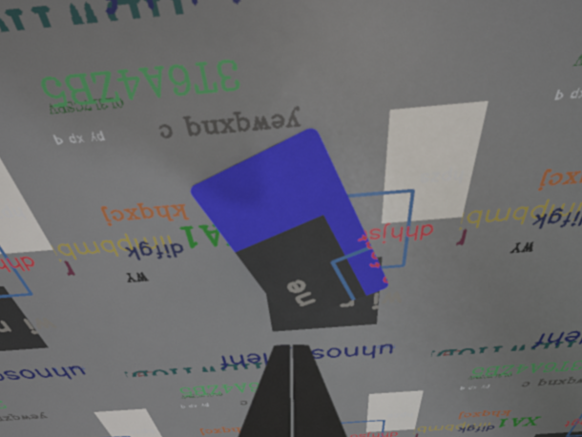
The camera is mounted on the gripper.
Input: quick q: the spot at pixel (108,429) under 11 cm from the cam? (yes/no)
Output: no
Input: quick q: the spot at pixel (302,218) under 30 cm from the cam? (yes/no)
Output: yes
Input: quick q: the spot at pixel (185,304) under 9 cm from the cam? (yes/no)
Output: no
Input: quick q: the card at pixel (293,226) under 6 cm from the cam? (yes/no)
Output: no
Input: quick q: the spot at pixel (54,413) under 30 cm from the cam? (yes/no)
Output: yes
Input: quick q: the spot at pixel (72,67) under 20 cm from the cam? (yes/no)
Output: yes
